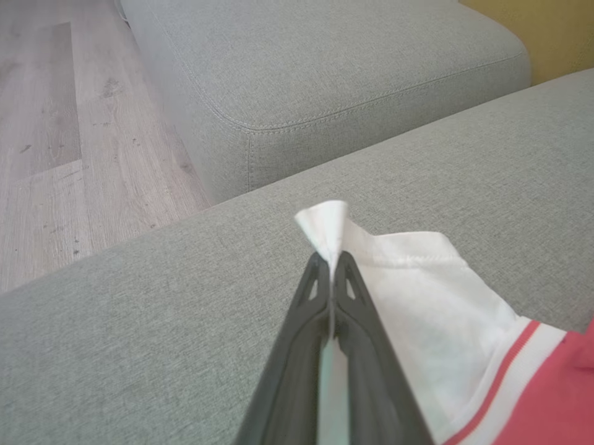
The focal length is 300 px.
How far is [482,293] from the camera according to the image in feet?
0.444

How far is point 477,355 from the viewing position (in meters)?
0.118

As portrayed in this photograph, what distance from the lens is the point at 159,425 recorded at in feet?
0.433

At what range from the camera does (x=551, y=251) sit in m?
0.163

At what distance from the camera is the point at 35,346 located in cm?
16.9

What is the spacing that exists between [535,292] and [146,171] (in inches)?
33.98

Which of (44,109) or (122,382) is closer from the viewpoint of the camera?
(122,382)

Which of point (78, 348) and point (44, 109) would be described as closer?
point (78, 348)

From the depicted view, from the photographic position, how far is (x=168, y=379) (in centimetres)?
14.5

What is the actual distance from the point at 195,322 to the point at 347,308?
113mm

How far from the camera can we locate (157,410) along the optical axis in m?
0.136

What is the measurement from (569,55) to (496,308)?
1.957 ft

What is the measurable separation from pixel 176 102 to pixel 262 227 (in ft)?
1.242

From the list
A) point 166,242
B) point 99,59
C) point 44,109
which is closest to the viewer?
point 166,242

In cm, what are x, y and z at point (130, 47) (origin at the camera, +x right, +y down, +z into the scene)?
(-67.9, -71.9, 131.3)

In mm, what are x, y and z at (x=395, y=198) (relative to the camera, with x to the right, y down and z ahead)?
(70, -17, 210)

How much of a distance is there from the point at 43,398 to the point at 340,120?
348mm

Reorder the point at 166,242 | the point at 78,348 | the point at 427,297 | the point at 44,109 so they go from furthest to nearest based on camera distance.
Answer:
the point at 44,109 > the point at 166,242 > the point at 78,348 > the point at 427,297

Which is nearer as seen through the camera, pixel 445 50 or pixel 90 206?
pixel 445 50

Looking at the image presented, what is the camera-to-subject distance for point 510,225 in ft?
0.587

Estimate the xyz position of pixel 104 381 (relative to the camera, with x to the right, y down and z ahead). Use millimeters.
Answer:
(-93, 77, 149)

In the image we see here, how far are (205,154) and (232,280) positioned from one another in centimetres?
27.6

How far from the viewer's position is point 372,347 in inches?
2.50
